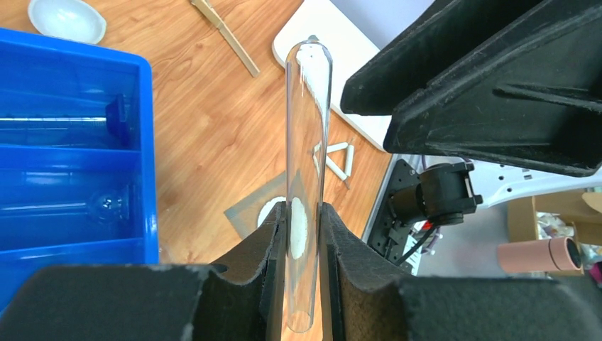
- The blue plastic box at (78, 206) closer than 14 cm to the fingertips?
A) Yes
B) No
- B
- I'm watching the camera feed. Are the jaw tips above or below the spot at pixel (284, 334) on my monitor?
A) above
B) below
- A
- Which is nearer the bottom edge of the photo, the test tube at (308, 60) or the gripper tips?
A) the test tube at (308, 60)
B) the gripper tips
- B
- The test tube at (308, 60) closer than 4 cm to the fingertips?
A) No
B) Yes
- A
